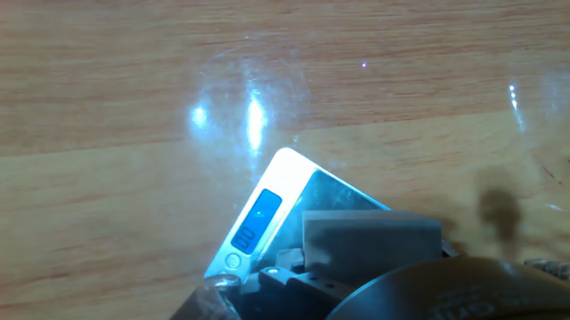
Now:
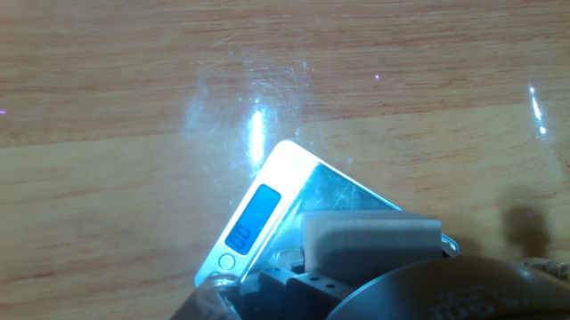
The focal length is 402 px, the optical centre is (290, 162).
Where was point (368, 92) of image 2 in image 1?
[361, 101]
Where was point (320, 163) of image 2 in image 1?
[317, 169]
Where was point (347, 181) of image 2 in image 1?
[343, 186]
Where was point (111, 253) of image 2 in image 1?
[123, 254]
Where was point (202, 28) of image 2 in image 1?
[204, 40]
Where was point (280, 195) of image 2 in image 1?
[281, 198]
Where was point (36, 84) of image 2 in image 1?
[46, 94]
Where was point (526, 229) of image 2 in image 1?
[505, 227]
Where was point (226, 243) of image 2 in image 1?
[232, 243]
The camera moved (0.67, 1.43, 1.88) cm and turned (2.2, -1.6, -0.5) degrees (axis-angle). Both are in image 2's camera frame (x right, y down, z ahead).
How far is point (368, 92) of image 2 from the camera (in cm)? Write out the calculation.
Match in image 1: (361, 101)
Lens distortion: small
With the camera's turn undone = (361, 101) rotated by (-2.2, 1.6, 0.5) degrees = (373, 117)
Parallax in y = 117 - 92 = 25 px
Pixels from centre = 117 - 162 = -45 px
Depth = (focal length * move down - pixels from centre * move ahead) / parallax = (402 * 1.43 - (-45) * 1.88) / 25 = (574.86 - (-84.6)) / 25 = 659.46 / 25 = 26.4 cm
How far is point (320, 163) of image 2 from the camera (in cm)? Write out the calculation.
Match in image 1: (317, 169)
Lens distortion: small
With the camera's turn undone = (317, 169) rotated by (-2.2, 1.6, 0.5) degrees = (328, 185)
Parallax in y = 185 - 163 = 22 px
Pixels from centre = 185 - 162 = 23 px
Depth = (focal length * move down - pixels from centre * move ahead) / parallax = (402 * 1.43 - 23 * 1.88) / 22 = (574.86 - 43.24) / 22 = 531.62 / 22 = 24.2 cm
